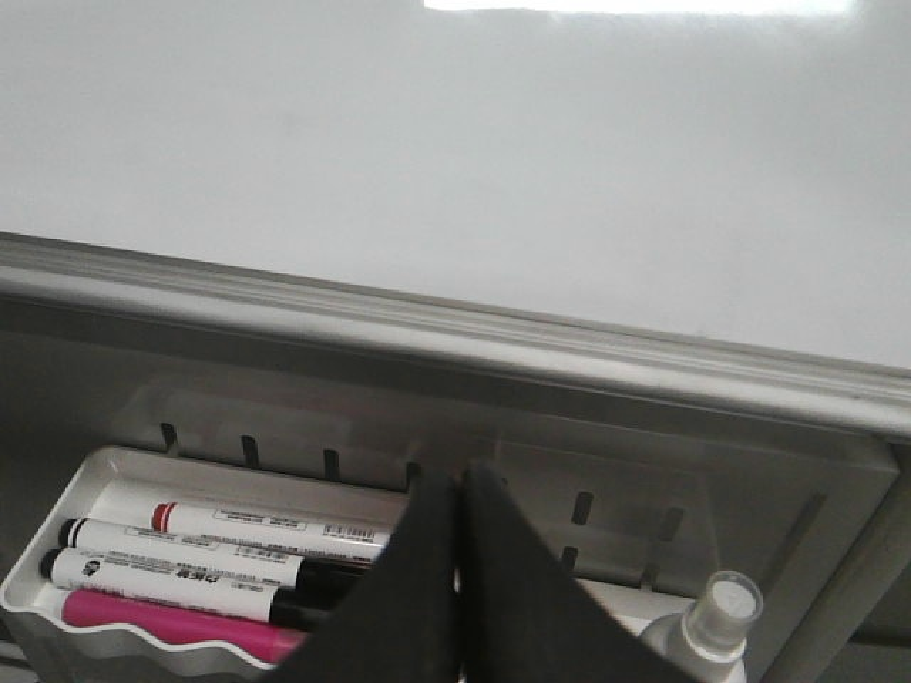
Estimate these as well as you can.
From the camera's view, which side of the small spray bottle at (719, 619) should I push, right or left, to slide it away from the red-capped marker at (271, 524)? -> left
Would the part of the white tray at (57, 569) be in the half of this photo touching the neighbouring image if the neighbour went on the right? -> no
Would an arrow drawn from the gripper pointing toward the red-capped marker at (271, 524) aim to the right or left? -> left
